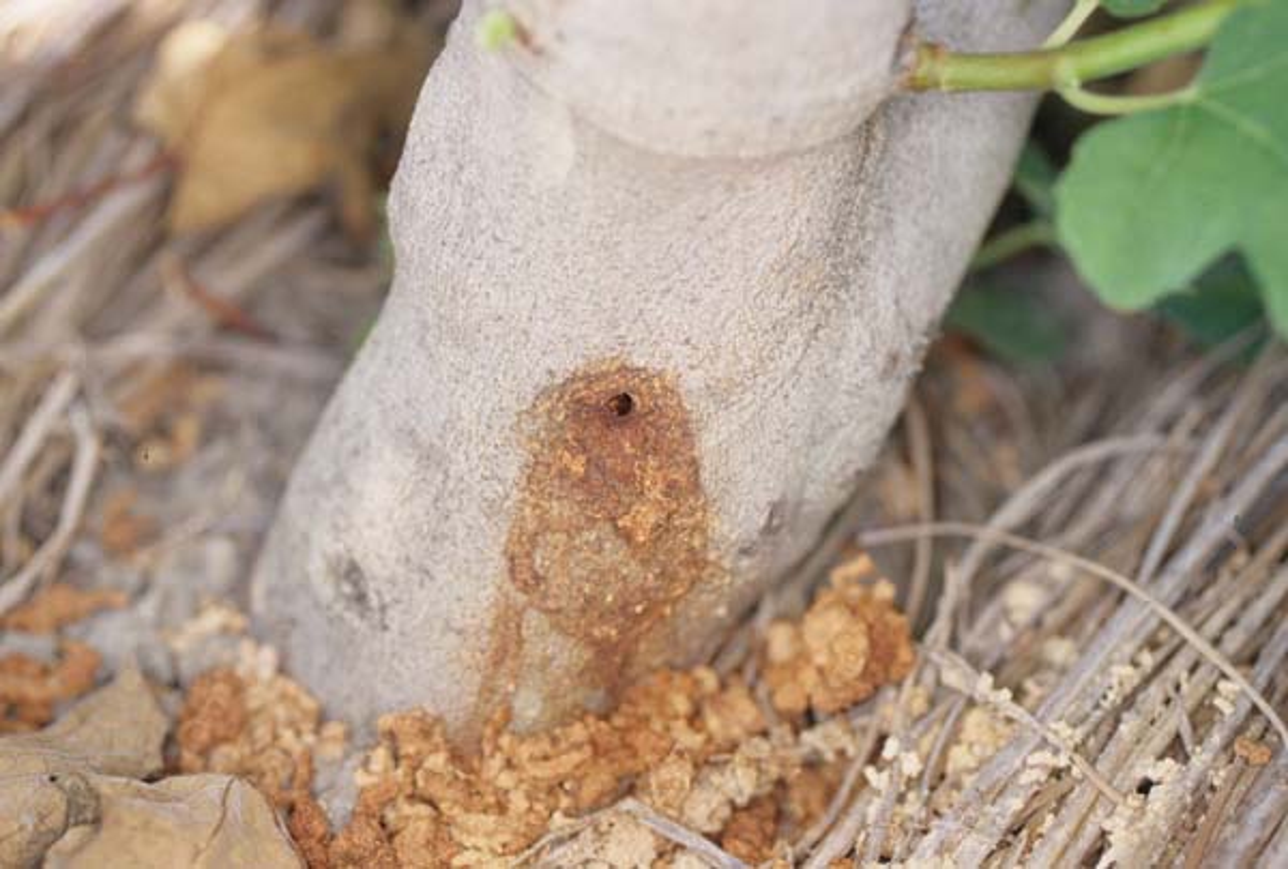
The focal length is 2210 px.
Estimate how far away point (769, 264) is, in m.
0.341
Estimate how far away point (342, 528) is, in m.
0.385
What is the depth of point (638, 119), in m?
0.314
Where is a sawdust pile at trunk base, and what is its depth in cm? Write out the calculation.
Pixel: (578, 762)
Opposite edges: (185, 769), (906, 672)
Apparent span = √((906 − 185)² + (769 − 672)²) = 727 px
Real span ≈ 12.5 cm
Depth = focal length × real span ÷ apparent span = 2210 × 12.5 ÷ 727 = 38.0 cm
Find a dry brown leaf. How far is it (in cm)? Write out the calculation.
Pixel: (275, 116)
Opposite edges: (142, 125), (415, 97)
Apparent span = √((415 − 142)² + (125 − 97)²) = 274 px
Real span ≈ 6.0 cm
Depth = focal length × real span ÷ apparent span = 2210 × 6.0 ÷ 274 = 48.4 cm
